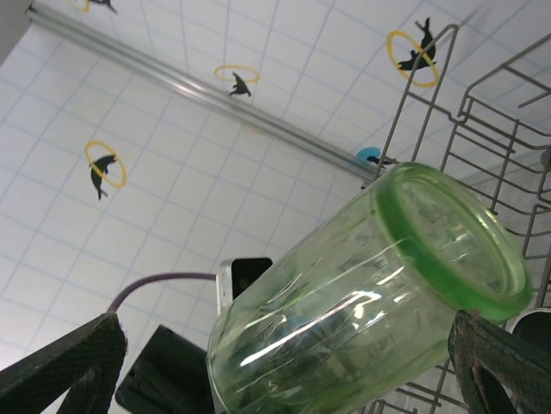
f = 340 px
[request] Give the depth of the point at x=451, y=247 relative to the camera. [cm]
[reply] Approximately 12.8 cm
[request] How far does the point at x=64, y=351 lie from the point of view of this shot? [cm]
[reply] Approximately 7.1 cm
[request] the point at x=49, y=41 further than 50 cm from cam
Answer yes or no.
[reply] Yes
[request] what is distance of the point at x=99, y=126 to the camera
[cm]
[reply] Approximately 70.4 cm
